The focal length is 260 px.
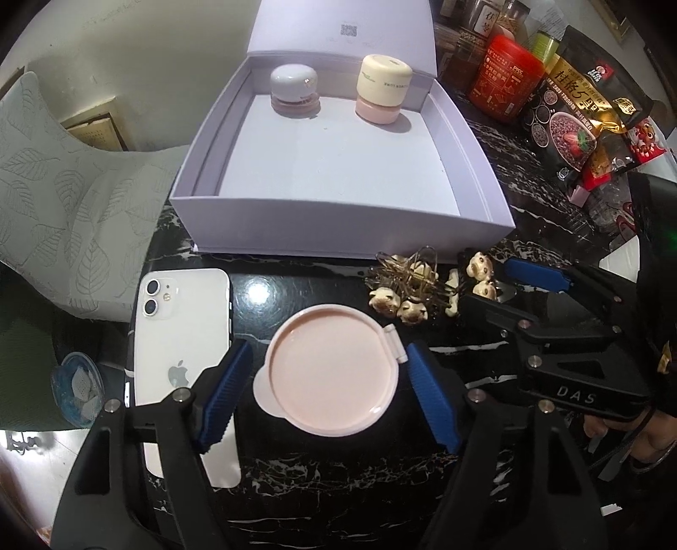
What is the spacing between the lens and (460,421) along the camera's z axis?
0.063 m

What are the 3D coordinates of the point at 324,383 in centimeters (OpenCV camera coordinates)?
(-0.2, 4.5, 9.9)

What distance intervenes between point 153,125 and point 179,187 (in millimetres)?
647

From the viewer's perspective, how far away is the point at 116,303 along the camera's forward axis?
1.268ft

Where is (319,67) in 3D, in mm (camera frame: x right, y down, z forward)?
(-11, -220, 216)

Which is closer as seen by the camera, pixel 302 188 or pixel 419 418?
pixel 419 418

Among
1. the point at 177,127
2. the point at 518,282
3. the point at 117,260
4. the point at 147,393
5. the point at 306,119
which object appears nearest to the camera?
the point at 147,393

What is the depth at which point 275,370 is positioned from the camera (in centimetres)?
9.8

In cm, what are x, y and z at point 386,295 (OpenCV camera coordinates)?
(3.3, 1.3, 15.0)

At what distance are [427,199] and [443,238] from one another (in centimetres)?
6.7

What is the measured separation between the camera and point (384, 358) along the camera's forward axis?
0.348ft

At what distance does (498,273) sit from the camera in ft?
0.621

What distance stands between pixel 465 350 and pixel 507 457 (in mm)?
102

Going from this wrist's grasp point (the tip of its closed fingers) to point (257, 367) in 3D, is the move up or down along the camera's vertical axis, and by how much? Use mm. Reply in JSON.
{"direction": "down", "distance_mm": 21}

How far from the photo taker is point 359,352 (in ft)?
0.349

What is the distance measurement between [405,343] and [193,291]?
0.454 ft

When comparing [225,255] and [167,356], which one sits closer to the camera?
[167,356]

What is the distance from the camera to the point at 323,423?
0.091 m

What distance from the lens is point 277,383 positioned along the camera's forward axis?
96 millimetres

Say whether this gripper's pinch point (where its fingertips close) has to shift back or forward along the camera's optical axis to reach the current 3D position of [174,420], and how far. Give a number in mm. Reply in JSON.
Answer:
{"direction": "back", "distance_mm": 71}

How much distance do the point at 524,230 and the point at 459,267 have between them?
0.133m

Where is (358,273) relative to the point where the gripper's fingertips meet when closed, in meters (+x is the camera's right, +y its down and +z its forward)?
(0.020, -0.034, 0.042)

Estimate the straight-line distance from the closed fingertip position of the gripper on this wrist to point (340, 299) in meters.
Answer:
0.039

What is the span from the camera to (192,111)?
1.599 ft

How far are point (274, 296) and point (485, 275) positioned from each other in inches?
5.26

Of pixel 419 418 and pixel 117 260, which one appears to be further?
pixel 117 260

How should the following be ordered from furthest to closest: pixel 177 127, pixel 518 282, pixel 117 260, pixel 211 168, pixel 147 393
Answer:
pixel 177 127, pixel 117 260, pixel 518 282, pixel 211 168, pixel 147 393
